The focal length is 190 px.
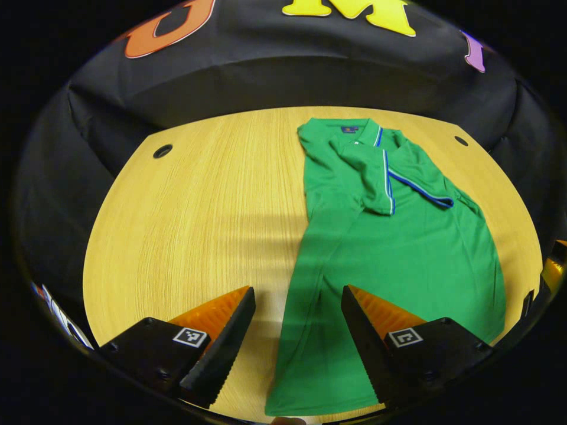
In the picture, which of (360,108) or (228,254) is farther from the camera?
(360,108)

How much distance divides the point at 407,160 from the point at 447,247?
184 millimetres

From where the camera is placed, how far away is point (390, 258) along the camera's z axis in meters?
0.185

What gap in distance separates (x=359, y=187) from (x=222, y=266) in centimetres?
21.6

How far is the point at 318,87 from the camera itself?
0.371 meters

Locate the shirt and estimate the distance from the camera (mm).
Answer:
[393, 253], 187 mm

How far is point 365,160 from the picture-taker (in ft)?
0.839

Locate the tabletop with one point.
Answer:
[192,212]

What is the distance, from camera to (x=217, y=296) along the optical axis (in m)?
0.184

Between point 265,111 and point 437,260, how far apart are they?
511mm

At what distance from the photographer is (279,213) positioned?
0.240 metres

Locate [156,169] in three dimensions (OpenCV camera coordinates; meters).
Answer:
(-0.271, -0.104, 0.324)

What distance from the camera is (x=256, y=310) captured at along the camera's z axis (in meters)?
0.172

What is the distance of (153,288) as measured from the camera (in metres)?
0.189

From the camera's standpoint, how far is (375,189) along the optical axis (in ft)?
0.737

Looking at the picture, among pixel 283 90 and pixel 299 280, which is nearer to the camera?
pixel 299 280

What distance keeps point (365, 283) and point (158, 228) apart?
0.291 m

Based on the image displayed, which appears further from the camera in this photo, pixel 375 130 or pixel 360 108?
pixel 360 108

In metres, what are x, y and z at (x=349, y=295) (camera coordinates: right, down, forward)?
(0.049, 0.072, 0.124)
